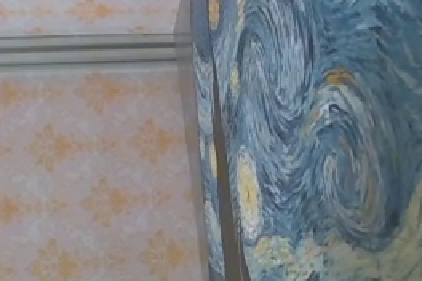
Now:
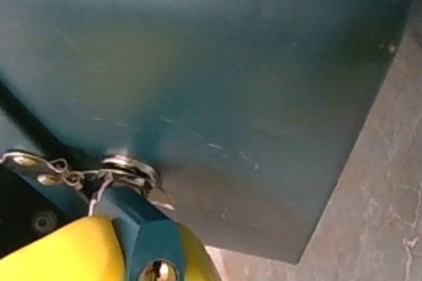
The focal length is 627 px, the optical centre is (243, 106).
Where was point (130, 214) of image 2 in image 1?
moved
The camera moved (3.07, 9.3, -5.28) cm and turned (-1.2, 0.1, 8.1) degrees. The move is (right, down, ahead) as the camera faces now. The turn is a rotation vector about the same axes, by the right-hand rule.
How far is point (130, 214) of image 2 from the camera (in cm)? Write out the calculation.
Same point in image 1: it moved, so can't triangulate
Depth ≈ 12.1 cm
